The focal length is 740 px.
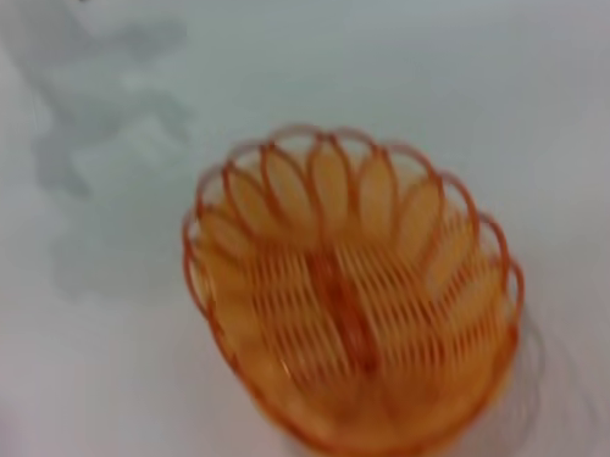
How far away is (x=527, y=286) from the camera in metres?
0.38

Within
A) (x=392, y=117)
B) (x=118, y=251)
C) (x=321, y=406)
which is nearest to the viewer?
(x=321, y=406)

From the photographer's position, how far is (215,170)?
456mm

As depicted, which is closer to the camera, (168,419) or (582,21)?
(168,419)

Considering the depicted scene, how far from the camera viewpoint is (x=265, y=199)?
1.281ft

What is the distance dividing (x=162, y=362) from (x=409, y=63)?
29.0 centimetres

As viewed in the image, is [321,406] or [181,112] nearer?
[321,406]

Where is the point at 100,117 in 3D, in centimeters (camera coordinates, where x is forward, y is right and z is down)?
(50.3, -14.1, -7.6)

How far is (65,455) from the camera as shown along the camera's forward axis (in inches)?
12.77

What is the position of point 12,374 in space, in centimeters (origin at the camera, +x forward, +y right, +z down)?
(35.6, -14.0, 7.0)

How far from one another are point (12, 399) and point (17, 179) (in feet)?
0.54

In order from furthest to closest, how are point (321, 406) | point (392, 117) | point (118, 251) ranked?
point (392, 117) > point (118, 251) > point (321, 406)

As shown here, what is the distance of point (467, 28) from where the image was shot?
56.0cm

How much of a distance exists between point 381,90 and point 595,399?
10.04 inches

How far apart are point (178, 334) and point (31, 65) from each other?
11.65 inches

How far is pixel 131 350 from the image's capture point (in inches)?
14.30

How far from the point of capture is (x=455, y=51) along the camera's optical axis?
53.7 cm

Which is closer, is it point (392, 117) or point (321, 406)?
point (321, 406)

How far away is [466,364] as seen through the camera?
32.3 centimetres

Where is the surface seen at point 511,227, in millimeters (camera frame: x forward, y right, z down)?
(410, 113, -1)

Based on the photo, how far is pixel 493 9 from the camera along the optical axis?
0.58 metres

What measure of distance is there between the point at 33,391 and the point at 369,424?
6.26 inches

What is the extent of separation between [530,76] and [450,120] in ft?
0.25
